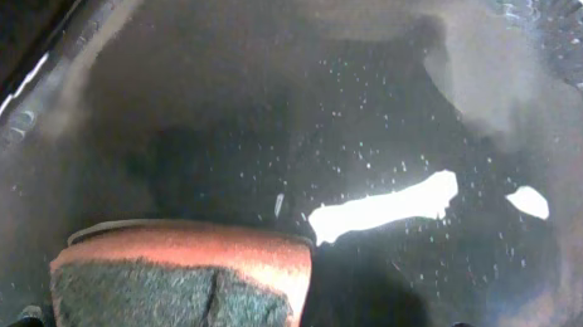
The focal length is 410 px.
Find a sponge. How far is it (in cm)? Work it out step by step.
Position in the image: (178, 316)
Opposite edges: (56, 321), (300, 321)
Size in the image = 300 − 56 = 244 px
Real size ≈ 5.0 cm
Distance from the camera = focal length × real size / size in the image = 410 × 5.0 / 244 = 8.4 cm
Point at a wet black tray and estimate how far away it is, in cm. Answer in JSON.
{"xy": [370, 120], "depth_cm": 9.8}
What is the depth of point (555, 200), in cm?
10.1
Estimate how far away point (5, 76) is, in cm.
9.1
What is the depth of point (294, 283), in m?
0.08
